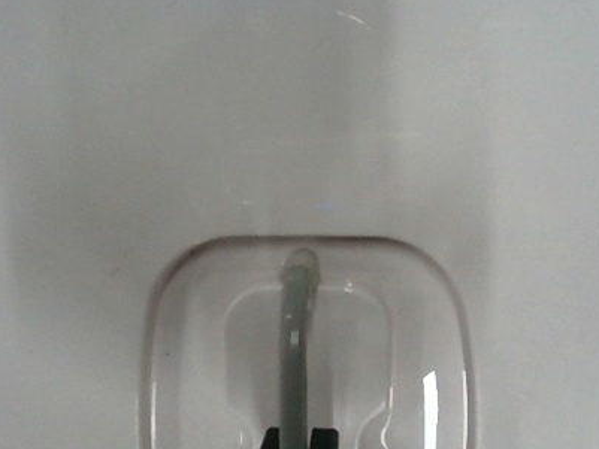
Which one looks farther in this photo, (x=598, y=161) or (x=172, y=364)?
(x=172, y=364)

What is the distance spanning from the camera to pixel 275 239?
0.160 meters

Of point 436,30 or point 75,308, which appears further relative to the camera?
point 75,308

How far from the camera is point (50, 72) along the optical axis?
0.157 metres

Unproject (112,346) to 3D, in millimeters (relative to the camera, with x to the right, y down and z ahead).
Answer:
(-54, 36, 169)

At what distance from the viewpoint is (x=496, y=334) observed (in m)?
0.156

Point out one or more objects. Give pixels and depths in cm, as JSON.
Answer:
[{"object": "thin grey handle", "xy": [293, 331], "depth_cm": 15.5}, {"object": "lid", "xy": [302, 123], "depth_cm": 15.4}]

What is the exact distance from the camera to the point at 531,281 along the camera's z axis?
0.153 metres

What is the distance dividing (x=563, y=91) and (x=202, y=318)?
11.5 cm

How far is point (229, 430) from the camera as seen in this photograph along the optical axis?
0.171 meters

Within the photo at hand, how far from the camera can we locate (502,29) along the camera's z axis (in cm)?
14.4

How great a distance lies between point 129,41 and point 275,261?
0.069 meters

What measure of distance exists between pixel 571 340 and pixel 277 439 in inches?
3.34

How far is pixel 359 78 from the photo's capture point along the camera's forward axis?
15.1 centimetres

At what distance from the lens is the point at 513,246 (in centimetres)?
15.3

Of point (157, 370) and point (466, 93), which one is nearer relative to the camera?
point (466, 93)

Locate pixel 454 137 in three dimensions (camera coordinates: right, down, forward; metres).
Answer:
(0.040, -0.022, 0.150)

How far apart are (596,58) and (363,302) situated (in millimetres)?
87
